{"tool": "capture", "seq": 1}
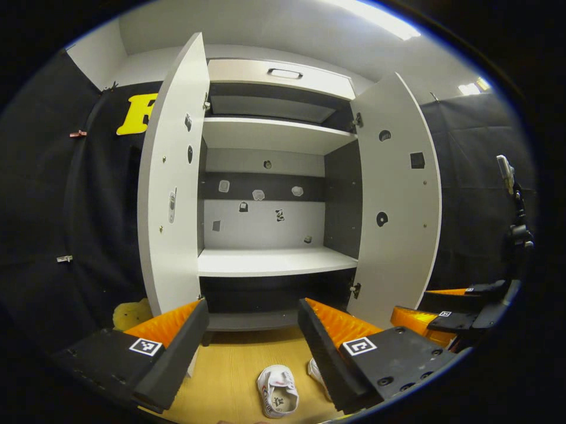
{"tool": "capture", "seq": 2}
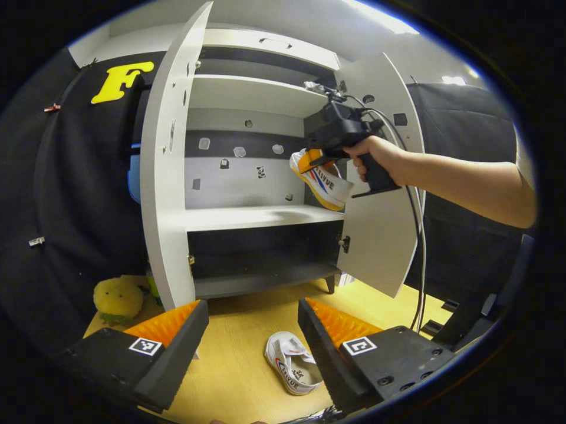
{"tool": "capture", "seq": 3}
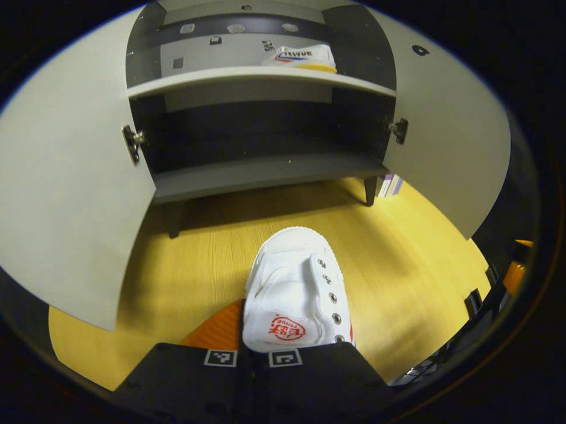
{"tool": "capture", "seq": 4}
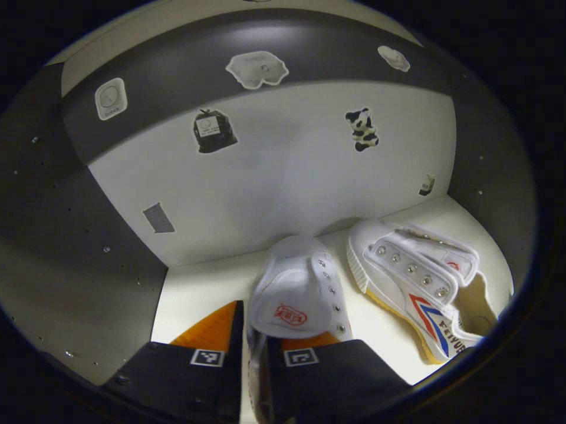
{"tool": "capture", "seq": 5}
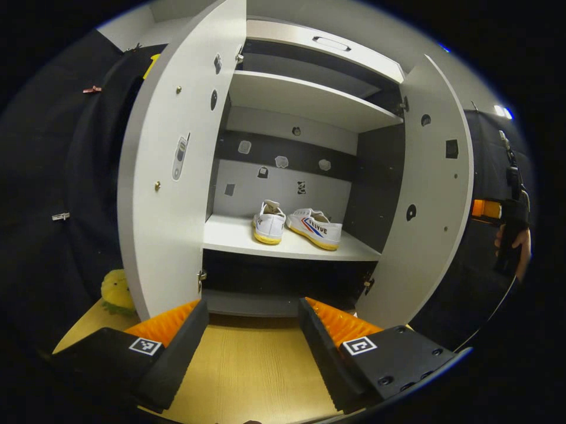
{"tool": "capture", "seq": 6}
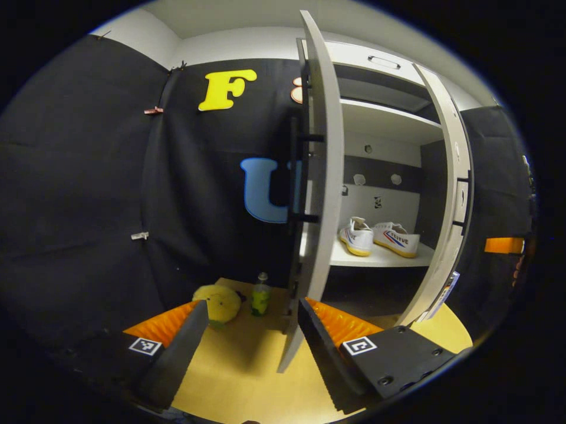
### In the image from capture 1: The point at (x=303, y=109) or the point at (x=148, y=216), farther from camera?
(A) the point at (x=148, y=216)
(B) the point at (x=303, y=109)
(B)

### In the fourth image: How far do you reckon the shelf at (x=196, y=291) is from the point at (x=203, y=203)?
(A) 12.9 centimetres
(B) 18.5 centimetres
(A)

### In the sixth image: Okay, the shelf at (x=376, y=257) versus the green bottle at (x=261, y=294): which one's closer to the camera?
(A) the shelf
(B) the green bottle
(A)

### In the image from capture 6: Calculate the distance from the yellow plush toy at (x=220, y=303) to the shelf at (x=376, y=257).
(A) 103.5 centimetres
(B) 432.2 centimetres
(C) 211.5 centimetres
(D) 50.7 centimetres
(D)

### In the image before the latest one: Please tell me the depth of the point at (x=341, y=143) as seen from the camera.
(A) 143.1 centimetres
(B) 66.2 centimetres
(B)

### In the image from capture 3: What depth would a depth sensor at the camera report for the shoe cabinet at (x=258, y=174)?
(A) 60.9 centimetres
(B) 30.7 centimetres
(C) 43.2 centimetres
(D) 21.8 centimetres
(B)

